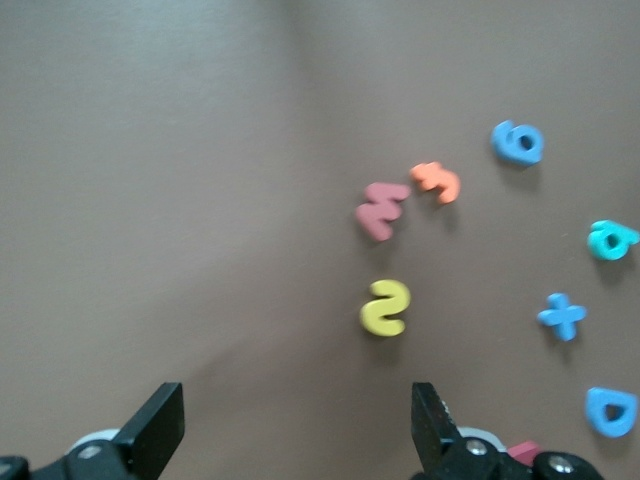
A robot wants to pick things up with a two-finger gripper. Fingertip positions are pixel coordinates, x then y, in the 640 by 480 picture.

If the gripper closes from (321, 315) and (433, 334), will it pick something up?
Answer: Yes

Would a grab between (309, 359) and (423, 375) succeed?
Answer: No

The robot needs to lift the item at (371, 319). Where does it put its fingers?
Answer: [[337, 324], [427, 289]]

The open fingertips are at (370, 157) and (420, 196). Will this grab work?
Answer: No

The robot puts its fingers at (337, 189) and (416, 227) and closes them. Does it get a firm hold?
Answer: Yes

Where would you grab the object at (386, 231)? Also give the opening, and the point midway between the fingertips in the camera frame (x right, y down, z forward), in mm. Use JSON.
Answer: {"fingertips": [[344, 191], [409, 224]], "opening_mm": 46, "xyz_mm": [33, -22, 236]}

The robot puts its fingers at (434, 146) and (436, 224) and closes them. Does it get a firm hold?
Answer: Yes

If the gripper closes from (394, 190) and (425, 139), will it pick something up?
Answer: No

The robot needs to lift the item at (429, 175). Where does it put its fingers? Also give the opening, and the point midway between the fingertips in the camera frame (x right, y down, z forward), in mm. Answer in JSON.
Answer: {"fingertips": [[403, 161], [460, 204]], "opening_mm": 47, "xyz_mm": [69, -39, 244]}

